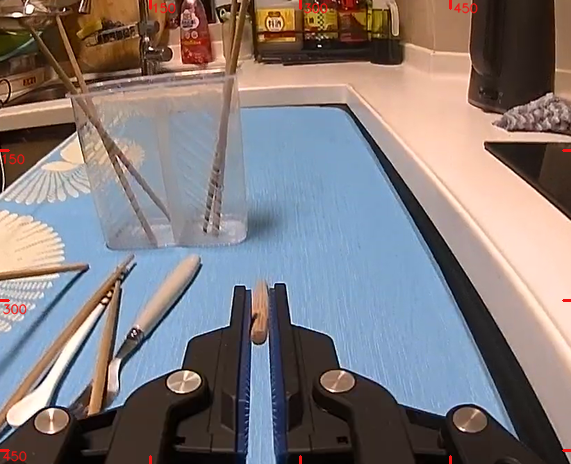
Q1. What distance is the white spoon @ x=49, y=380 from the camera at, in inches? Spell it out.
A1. nine inches

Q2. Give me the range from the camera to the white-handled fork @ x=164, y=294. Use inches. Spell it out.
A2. twelve inches

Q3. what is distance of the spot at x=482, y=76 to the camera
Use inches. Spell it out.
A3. twenty-three inches

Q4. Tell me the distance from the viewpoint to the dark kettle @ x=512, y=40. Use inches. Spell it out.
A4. twenty-one inches

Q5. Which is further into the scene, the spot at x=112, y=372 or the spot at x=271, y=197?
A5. the spot at x=271, y=197

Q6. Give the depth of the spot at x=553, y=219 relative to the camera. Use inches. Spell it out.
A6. twelve inches

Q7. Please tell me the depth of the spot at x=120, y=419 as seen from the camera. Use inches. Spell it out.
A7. three inches

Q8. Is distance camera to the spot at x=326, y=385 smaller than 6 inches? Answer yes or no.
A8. yes

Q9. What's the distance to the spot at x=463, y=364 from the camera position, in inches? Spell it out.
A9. ten inches

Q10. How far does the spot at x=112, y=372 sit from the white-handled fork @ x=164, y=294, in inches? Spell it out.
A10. three inches

